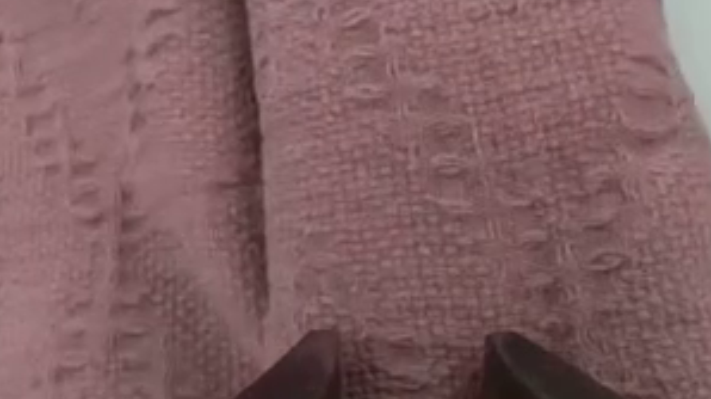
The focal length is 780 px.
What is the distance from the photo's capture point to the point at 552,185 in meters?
0.112

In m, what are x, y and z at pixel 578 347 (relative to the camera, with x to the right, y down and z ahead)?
(0.031, 0.021, 0.107)

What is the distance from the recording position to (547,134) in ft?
0.374

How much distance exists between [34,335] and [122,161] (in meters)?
0.037

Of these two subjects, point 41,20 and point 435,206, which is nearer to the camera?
point 435,206

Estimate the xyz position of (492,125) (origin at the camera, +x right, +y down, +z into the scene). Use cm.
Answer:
(2.0, -1.1, 11.6)

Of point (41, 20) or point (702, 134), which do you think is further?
point (41, 20)

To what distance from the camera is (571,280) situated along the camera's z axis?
109 millimetres

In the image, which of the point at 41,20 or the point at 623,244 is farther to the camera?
the point at 41,20

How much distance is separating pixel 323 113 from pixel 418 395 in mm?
46

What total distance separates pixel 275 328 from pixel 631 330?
0.053 m

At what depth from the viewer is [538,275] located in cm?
11.1

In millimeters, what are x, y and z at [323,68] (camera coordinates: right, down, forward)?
(-5, -21, 126)

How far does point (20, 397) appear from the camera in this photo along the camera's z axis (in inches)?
5.55

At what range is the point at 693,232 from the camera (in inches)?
4.24

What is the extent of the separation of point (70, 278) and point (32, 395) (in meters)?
0.023

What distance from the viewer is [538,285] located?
0.362 ft

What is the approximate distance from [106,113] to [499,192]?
8.0 cm

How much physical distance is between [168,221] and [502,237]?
0.063m

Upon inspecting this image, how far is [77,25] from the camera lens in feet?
0.513

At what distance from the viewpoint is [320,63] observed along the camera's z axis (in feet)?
0.415
